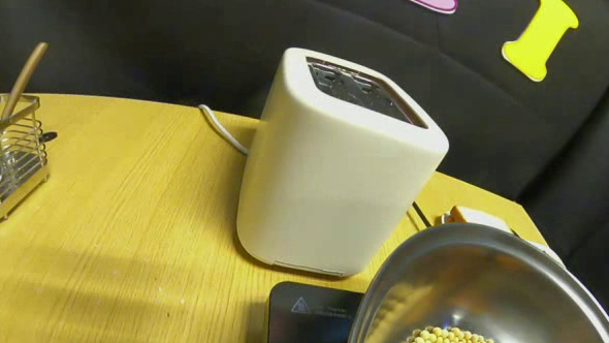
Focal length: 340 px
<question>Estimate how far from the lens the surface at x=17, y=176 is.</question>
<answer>22.6 centimetres</answer>
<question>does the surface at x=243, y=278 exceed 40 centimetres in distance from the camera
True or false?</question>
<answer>false</answer>
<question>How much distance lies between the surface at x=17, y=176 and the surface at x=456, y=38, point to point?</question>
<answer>70.7 centimetres</answer>
